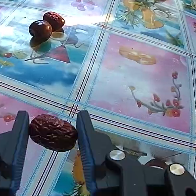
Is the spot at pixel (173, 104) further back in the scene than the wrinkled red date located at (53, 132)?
Yes.

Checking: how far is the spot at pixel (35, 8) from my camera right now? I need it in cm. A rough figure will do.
About 28cm.

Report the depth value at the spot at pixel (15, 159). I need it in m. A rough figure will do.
About 0.07m.

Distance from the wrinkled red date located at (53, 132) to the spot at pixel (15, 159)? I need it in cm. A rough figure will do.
About 4cm.

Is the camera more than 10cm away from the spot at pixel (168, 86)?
Yes.

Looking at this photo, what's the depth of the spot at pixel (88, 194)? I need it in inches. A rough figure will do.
About 6in.

